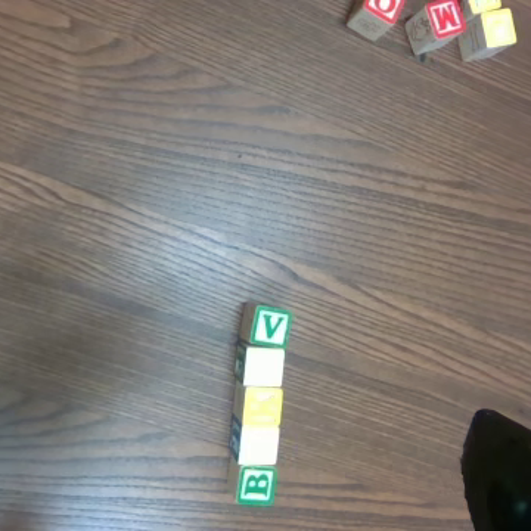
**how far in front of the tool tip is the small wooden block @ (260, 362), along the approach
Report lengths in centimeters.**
The small wooden block @ (260, 362) is 22.5 centimeters ahead.

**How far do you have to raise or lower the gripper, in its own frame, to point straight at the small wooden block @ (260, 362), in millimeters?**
The gripper's vertical error to the small wooden block @ (260, 362), expressed in its own frame, is 154 millimeters down.

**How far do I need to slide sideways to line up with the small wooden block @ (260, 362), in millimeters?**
Around 42 millimeters right.

